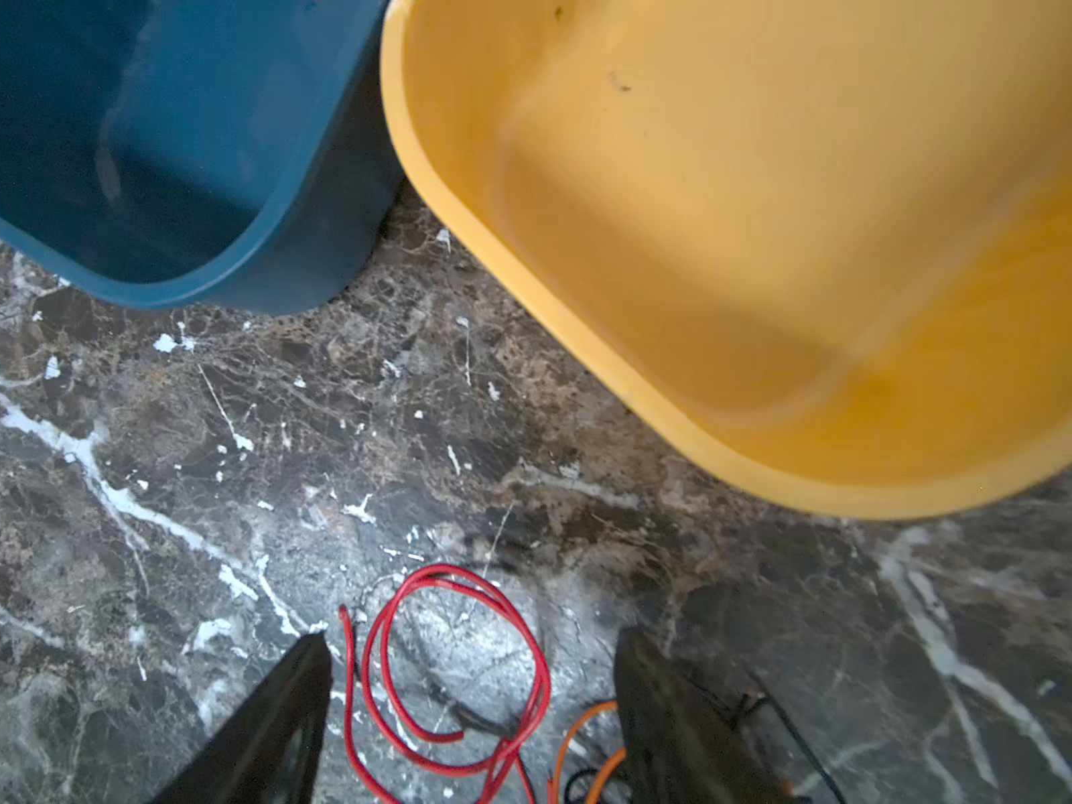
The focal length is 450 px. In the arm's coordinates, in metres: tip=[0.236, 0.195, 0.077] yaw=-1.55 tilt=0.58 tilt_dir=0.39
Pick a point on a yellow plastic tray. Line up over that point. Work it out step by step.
Yellow plastic tray: pixel (791, 205)
Spot straight below the gripper: (510, 565)
Gap right in the picture ≈ 0.091 m
Gap up in the picture ≈ 0.109 m
Picture right, in the arm's axes = (cos(yaw), sin(yaw)) = (cos(-1.55), sin(-1.55)) = (0.021, -1.000)
Picture up, in the arm's axes = (-sin(yaw), cos(yaw)) = (1.000, 0.021)
Move = gap right × picture right + gap up × picture up = 0.091 × (0.021, -1.000) + 0.109 × (1.000, 0.021) = (0.111, -0.089) m
Goal = tip + move = (0.236, 0.195) + (0.111, -0.089) = (0.347, 0.106) m
Distance to move = √(0.111² + (-0.089)²) = 0.142 m
Lined up before the move (within 0.02 m)? 0.142 ≥ 0.02, so no
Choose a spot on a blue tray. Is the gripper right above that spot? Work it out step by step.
Blue tray: pixel (161, 143)
Spot straight below the gripper: (510, 565)
Gap right in the picture ≈ -0.147 m
Gap up in the picture ≈ 0.160 m
Picture right, in the arm's axes = (cos(yaw), sin(yaw)) = (cos(-1.55), sin(-1.55)) = (0.021, -1.000)
Picture up, in the arm's axes = (-sin(yaw), cos(yaw)) = (1.000, 0.021)
Move = gap right × picture right + gap up × picture up = -0.147 × (0.021, -1.000) + 0.160 × (1.000, 0.021) = (0.157, 0.150) m
Goal = tip + move = (0.236, 0.195) + (0.157, 0.150) = (0.393, 0.345) m
Distance to move = √(0.157² + 0.150²) = 0.217 m
Lined up (within 0.02 m)? 0.217 ≥ 0.02, so no
